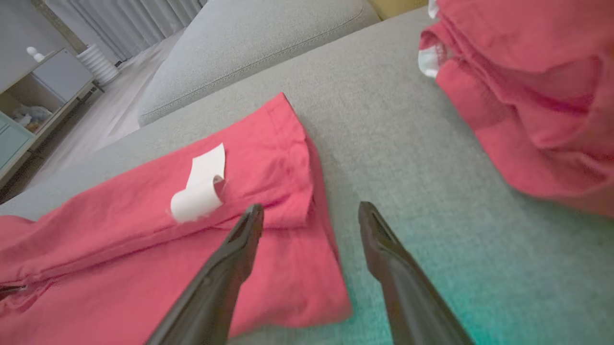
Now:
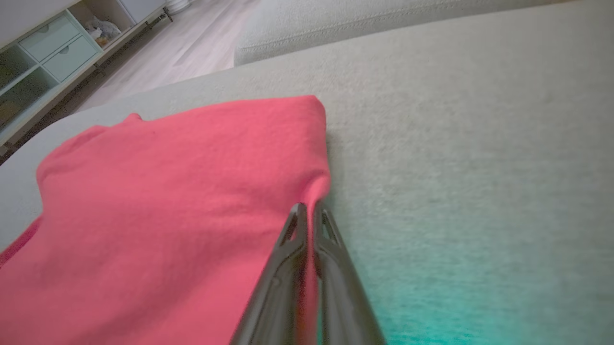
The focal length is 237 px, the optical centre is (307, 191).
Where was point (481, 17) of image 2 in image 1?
[282, 63]
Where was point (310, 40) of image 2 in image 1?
[194, 97]
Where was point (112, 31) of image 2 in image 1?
[42, 114]
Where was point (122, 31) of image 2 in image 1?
[53, 112]
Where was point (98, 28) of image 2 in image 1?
[26, 115]
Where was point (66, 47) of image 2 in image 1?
out of view
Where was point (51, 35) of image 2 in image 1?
out of view
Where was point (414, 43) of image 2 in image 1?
[230, 96]
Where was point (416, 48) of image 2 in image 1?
[228, 101]
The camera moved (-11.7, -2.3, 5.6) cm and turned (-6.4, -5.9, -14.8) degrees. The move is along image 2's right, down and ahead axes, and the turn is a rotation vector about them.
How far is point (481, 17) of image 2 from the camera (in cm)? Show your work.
In image 1: (282, 63)
Lens distortion: too large to triangulate
Depth ≈ 20.8 cm
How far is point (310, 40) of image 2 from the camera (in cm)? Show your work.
In image 1: (194, 97)
Lens distortion: small
Without the rotation = (194, 97) rotated by (6.4, 5.9, 14.8) degrees = (248, 46)
Disparity in x = 248 − 310 = -62 px
Pixels from centre = 248 − 307 = -59 px
Depth = (focal length × move right − pixels from centre × move ahead) / disparity = (237 × (-11.7) − (-59) × 5.6) / (-62) = (-2772.9 − (-330.4)) / (-62) = -2442.5 / (-62) = 39.4 cm
